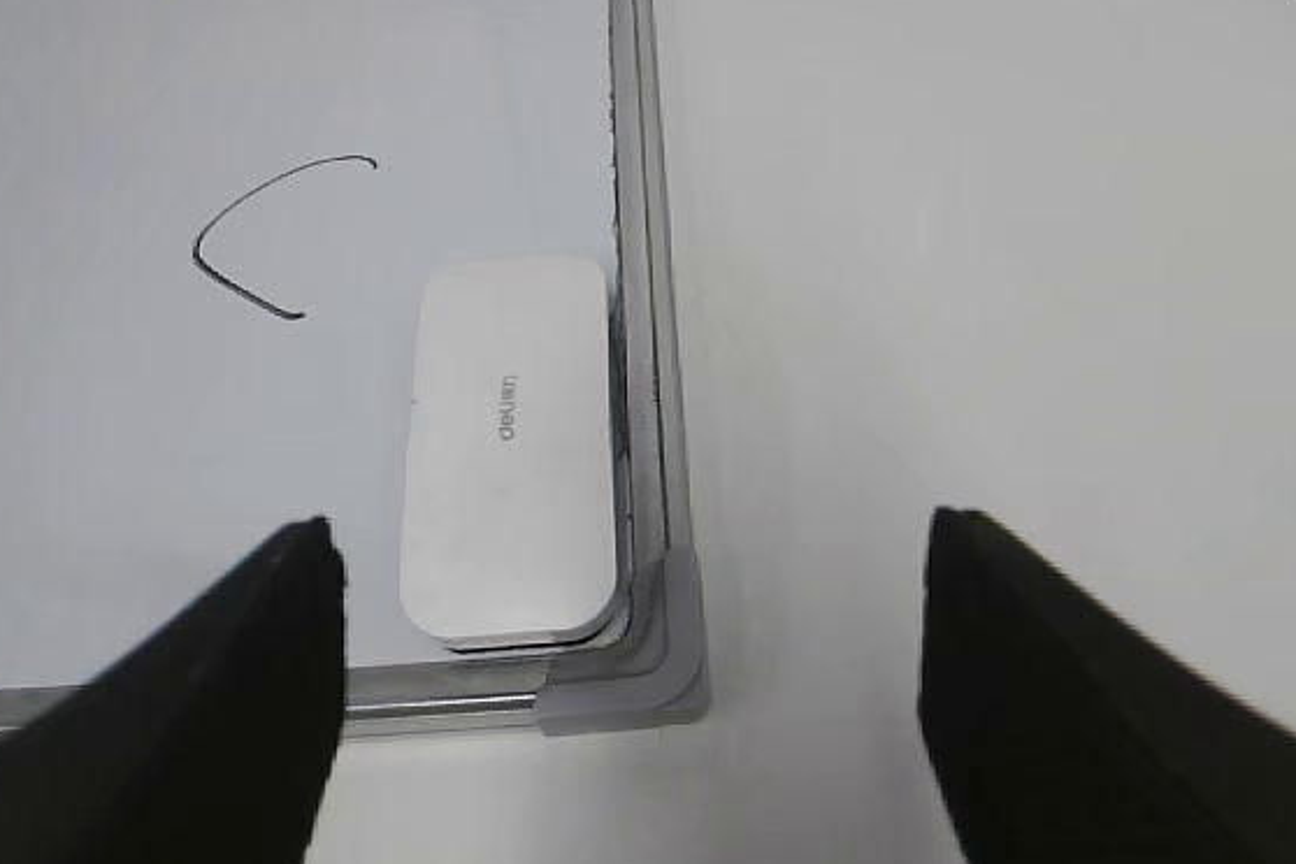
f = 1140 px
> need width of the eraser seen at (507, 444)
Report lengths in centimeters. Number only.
6.1
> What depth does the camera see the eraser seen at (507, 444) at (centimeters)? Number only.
33.3
